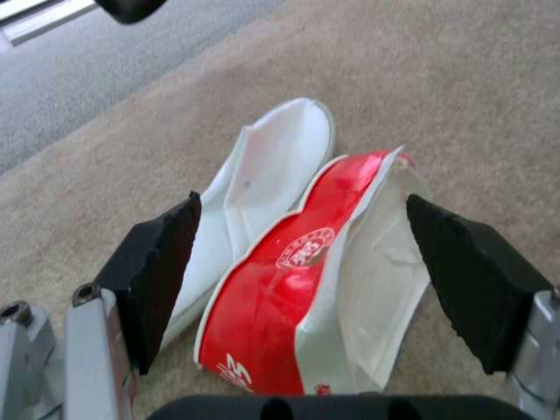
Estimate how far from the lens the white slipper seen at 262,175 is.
That's 24.3 cm.
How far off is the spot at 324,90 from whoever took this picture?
Estimated at 37.4 cm.
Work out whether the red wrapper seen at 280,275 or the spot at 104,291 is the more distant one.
the red wrapper seen at 280,275
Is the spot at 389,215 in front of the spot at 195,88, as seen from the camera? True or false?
true
